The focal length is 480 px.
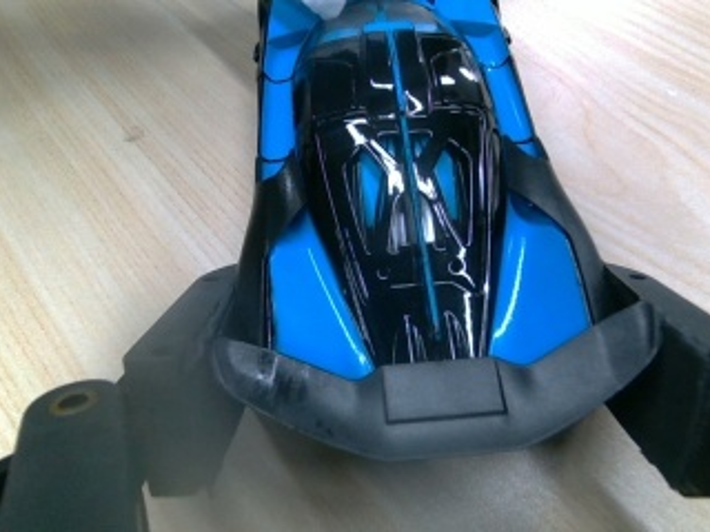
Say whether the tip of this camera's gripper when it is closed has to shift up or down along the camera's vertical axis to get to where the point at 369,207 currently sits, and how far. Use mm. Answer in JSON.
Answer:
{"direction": "up", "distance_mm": 17}

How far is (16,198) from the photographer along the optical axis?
0.134 m

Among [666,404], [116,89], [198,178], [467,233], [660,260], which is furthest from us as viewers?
[116,89]

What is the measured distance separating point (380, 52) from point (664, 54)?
10.9cm

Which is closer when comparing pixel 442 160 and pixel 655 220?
pixel 442 160

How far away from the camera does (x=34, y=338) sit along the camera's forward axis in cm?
11.3

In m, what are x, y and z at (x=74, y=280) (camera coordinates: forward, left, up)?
(0.120, 0.068, -0.004)

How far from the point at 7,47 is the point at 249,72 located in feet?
0.284

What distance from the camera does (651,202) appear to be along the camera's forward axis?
12.3cm

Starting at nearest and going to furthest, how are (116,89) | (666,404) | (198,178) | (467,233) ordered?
(666,404) < (467,233) < (198,178) < (116,89)

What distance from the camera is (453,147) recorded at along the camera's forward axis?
9.2 cm

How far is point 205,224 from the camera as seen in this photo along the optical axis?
0.126 metres

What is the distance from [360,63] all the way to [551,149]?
0.063 meters

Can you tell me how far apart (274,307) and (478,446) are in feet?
0.119

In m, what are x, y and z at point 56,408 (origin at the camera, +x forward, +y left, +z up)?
(0.056, 0.034, -0.016)

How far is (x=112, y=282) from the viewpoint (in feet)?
0.390

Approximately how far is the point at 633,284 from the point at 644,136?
8.0 cm

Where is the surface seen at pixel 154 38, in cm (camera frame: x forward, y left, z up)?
(16.7, 6.8, 7.8)

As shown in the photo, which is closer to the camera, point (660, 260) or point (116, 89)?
point (660, 260)

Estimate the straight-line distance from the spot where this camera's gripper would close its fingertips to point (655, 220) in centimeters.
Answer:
6.6

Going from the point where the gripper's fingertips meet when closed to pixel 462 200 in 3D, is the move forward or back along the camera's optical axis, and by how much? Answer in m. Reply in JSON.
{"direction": "back", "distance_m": 0.023}

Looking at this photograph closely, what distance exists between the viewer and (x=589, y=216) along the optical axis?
0.121 metres

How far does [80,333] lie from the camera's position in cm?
11.2

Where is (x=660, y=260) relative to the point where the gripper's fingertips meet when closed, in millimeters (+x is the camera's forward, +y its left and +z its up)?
(2, -61, 8)

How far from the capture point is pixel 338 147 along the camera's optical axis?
0.309 ft

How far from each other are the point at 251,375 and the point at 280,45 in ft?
0.308

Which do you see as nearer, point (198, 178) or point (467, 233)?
point (467, 233)
